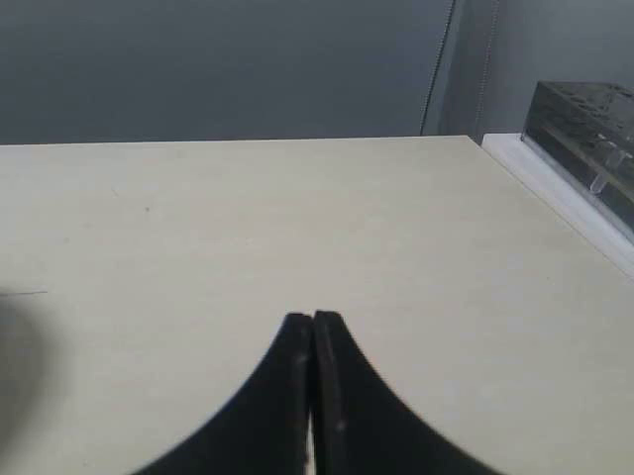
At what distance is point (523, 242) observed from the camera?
0.485 metres

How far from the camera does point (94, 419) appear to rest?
301 mm

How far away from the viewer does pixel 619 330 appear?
387 mm

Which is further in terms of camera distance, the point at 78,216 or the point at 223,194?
the point at 223,194

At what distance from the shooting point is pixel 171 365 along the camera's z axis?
33.6cm

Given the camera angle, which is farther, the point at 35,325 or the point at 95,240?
the point at 95,240

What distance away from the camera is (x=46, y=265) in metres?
0.421

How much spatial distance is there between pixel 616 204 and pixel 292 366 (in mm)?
576

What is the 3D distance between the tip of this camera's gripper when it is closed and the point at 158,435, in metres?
0.220

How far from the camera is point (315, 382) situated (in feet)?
0.307

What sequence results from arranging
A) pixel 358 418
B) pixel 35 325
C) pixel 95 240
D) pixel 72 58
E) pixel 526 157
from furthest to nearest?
pixel 72 58 → pixel 526 157 → pixel 95 240 → pixel 35 325 → pixel 358 418

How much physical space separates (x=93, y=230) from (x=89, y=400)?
0.655ft

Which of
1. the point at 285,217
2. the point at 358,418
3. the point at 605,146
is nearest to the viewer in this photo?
the point at 358,418

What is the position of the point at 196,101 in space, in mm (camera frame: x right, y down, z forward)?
(-223, -216, 918)

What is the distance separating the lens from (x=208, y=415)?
306mm

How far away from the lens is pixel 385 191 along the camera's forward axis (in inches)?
22.09

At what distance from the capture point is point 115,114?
2.956 ft

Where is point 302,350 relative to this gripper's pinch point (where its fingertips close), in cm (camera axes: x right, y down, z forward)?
(-0.2, -0.6, -2.6)

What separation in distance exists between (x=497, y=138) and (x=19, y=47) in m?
0.786

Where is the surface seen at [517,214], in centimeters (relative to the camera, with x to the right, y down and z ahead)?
(21.9, -0.2, 53.1)

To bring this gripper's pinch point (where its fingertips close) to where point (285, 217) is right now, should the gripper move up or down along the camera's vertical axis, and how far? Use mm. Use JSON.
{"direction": "up", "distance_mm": 31}

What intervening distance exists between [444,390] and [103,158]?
474 millimetres

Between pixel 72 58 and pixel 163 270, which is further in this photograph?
pixel 72 58

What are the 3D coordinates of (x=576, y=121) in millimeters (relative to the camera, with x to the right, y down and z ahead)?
(339, -124, 641)

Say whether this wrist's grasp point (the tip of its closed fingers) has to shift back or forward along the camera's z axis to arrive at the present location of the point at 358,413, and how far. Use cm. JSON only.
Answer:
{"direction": "back", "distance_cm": 4.6}

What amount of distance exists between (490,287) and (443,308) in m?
0.056

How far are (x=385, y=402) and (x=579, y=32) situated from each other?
0.942 m
